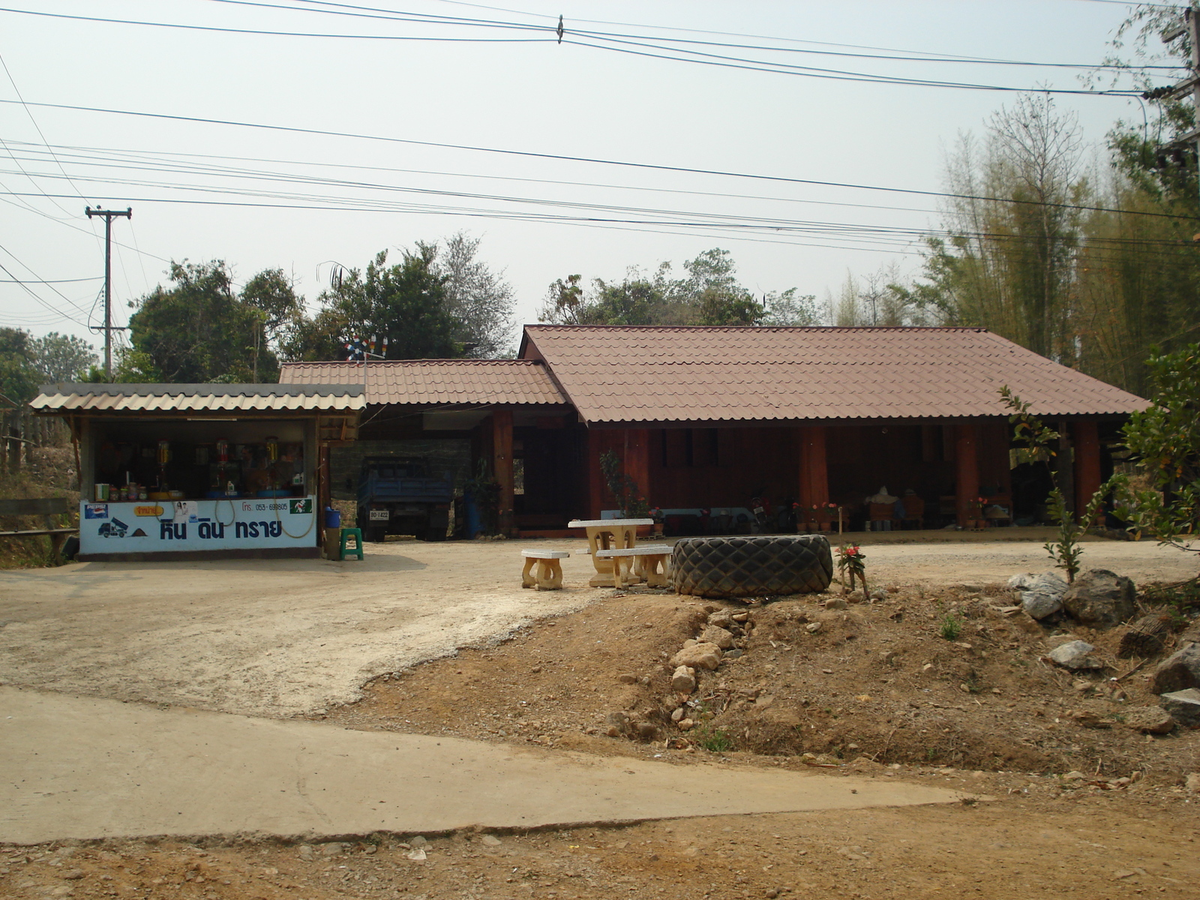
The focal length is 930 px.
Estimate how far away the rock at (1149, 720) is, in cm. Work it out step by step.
Edge pixels: (1123, 722), (1176, 722)
Actual size ≈ 38.3 cm
Size in the image = 1176 − 1123 = 53 px
Depth = focal length × actual size / size in the image = 930 × 38.3 / 53 = 672.1 cm
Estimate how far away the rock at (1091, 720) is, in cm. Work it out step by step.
Edge pixels: (1069, 713), (1111, 726)
Actual size ≈ 32.3 cm
Size in the image = √((1111 − 1069)² + (726 − 713)²) = 44 px
Depth = focal length × actual size / size in the image = 930 × 32.3 / 44 = 682.7 cm
